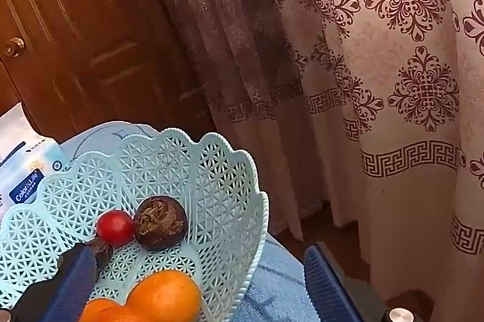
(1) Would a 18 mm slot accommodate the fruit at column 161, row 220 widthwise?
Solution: no
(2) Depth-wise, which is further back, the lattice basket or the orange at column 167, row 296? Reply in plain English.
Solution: Of the lattice basket and the orange at column 167, row 296, the one farther from the camera is the lattice basket.
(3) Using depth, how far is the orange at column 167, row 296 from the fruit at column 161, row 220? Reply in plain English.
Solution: The real-world distance between the orange at column 167, row 296 and the fruit at column 161, row 220 is approximately 70 mm.
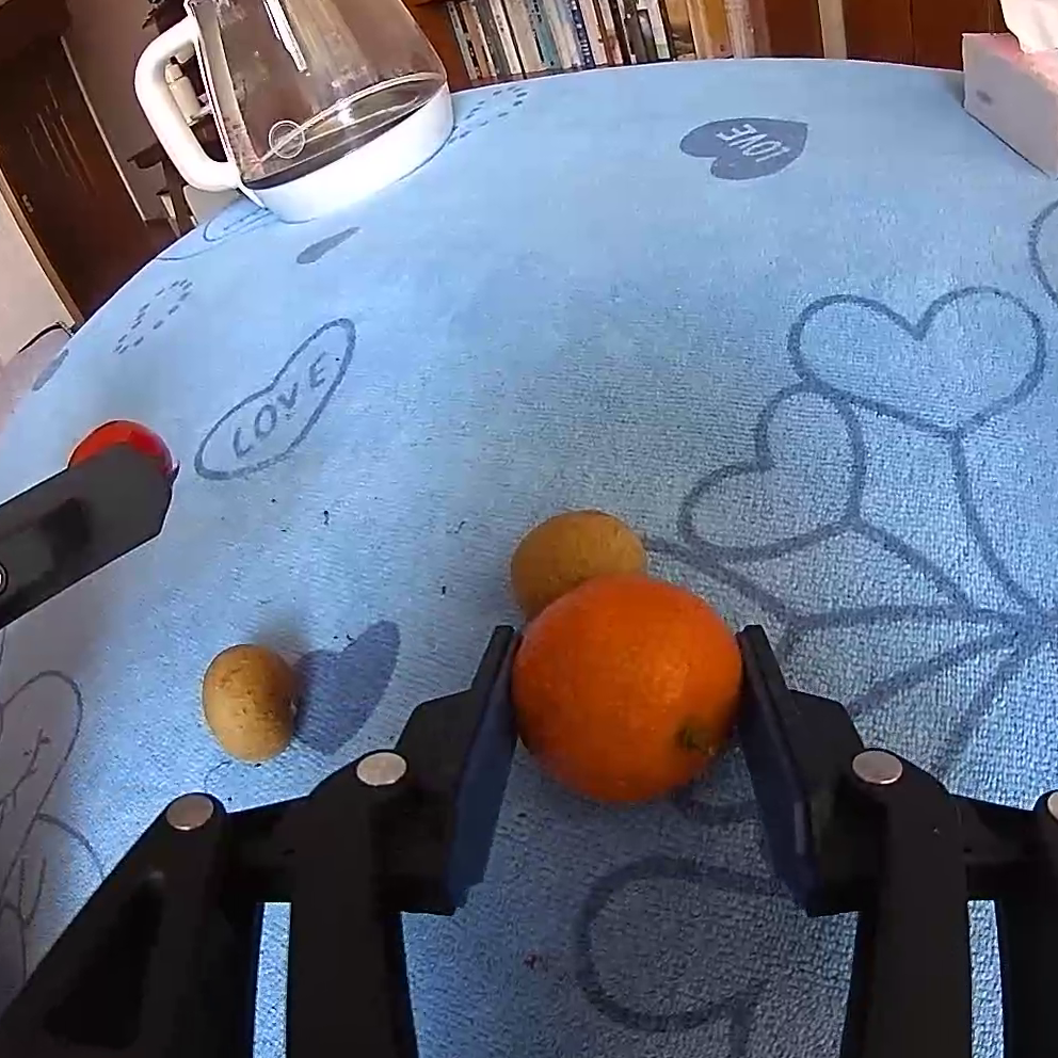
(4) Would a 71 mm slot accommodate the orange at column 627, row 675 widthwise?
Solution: yes
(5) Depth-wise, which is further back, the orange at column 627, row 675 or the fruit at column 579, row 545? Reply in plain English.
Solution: Of the orange at column 627, row 675 and the fruit at column 579, row 545, the one farther from the camera is the fruit.
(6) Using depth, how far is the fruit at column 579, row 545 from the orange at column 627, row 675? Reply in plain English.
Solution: The real-world distance between the fruit at column 579, row 545 and the orange at column 627, row 675 is approximately 38 mm.
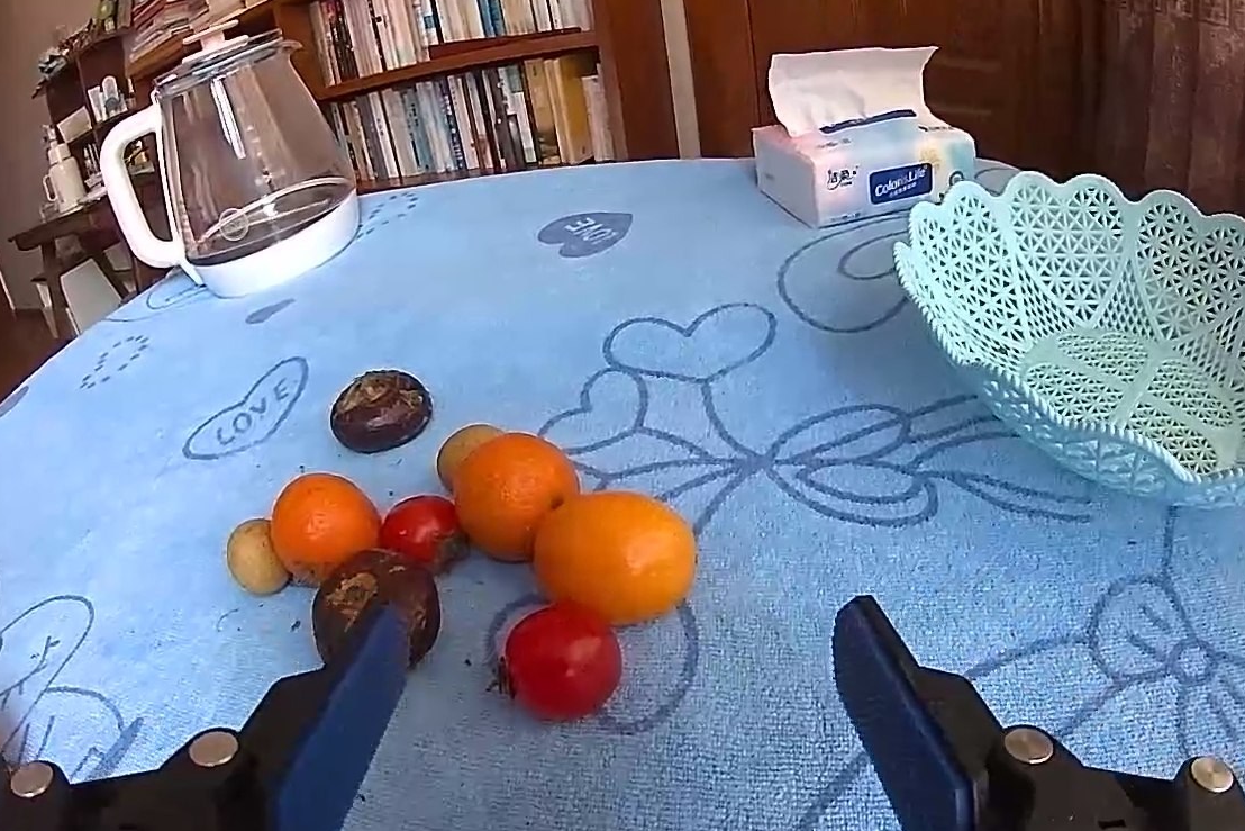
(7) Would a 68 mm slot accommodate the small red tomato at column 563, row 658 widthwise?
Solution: yes
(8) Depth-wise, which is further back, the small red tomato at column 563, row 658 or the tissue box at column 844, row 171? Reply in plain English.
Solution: Of the small red tomato at column 563, row 658 and the tissue box at column 844, row 171, the one farther from the camera is the tissue box.
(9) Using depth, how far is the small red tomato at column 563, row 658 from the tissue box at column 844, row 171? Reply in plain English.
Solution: The real-world distance between the small red tomato at column 563, row 658 and the tissue box at column 844, row 171 is approximately 331 mm.
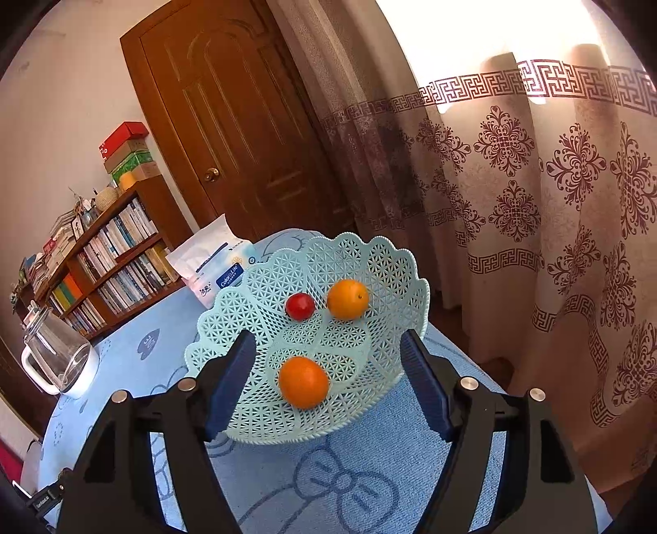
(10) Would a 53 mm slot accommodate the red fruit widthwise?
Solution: yes
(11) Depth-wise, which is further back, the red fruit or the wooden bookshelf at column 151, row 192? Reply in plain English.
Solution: Of the red fruit and the wooden bookshelf at column 151, row 192, the one farther from the camera is the wooden bookshelf.
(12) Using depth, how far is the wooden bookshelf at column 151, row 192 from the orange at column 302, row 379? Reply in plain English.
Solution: The real-world distance between the wooden bookshelf at column 151, row 192 and the orange at column 302, row 379 is approximately 1176 mm.
